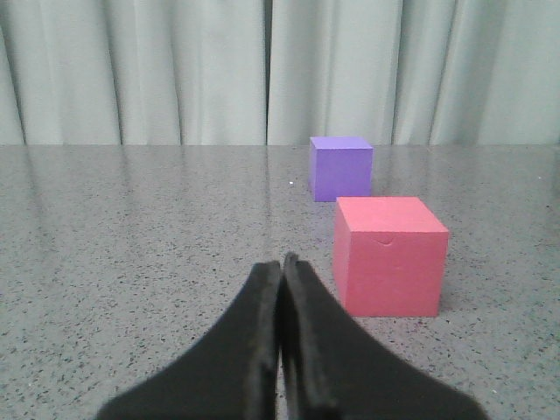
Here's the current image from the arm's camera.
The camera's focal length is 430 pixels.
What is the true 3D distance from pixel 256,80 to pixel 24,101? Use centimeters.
37.8 cm
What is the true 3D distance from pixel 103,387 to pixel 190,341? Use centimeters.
5.0 cm
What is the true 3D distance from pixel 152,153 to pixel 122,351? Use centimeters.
46.9 cm
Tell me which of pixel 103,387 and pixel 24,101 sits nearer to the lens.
Pixel 103,387
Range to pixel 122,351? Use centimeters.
24.6 cm
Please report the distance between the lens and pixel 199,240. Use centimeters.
38.3 cm
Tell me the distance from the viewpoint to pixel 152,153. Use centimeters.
67.6 cm
